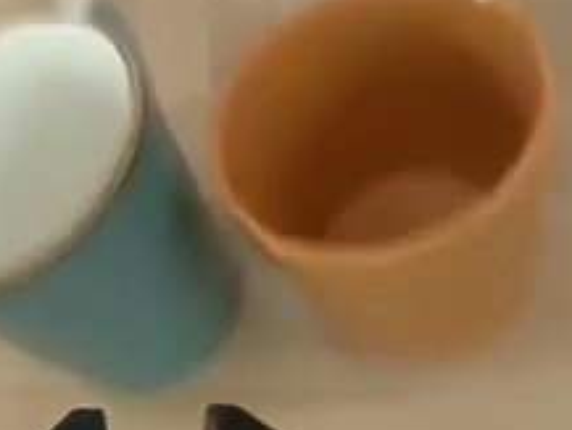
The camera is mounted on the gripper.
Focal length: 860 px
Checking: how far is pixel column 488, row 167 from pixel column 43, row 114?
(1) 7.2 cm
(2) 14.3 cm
2
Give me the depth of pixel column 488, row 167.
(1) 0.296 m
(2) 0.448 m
1
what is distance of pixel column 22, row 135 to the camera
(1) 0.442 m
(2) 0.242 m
2
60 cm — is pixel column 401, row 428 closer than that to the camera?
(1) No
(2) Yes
2
